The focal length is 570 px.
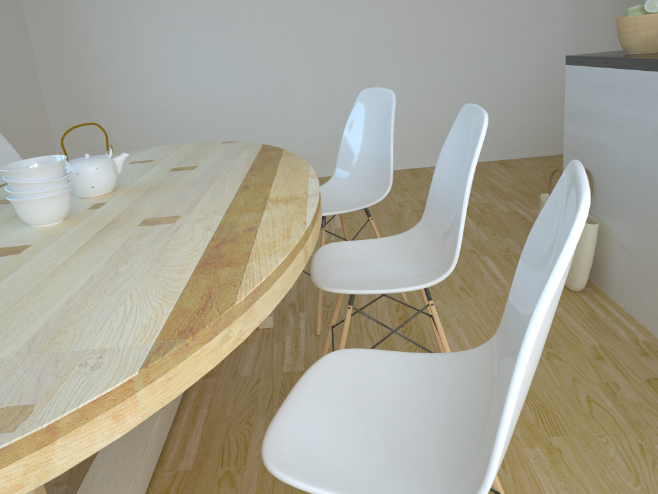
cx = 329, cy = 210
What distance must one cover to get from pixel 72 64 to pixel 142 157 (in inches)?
113

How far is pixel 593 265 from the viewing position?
2451mm

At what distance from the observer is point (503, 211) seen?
11.6 ft

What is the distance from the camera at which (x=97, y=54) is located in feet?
15.2

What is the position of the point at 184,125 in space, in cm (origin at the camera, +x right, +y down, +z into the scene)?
(-122, -72, 479)

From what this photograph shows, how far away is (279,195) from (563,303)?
1.42 meters

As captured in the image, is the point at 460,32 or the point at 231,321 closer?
the point at 231,321

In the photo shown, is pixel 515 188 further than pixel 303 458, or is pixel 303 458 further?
pixel 515 188

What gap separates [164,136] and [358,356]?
4036mm

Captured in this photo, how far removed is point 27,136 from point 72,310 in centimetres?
405

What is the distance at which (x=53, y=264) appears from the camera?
3.68ft

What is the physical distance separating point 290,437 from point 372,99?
174 cm

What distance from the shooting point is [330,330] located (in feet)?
6.22

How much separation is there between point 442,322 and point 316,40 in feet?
9.98

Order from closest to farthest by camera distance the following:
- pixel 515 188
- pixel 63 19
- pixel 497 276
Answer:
1. pixel 497 276
2. pixel 515 188
3. pixel 63 19

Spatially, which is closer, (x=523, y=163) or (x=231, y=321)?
(x=231, y=321)

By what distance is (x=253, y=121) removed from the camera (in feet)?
15.7

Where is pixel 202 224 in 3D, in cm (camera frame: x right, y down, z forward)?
(-29, 3, 129)

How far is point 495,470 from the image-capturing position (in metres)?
0.71

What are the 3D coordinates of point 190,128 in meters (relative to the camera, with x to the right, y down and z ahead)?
(-1.17, -0.70, 4.80)

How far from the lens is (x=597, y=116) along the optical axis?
7.51 ft

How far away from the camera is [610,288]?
2313 millimetres

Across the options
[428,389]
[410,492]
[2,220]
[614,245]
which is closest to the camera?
[410,492]
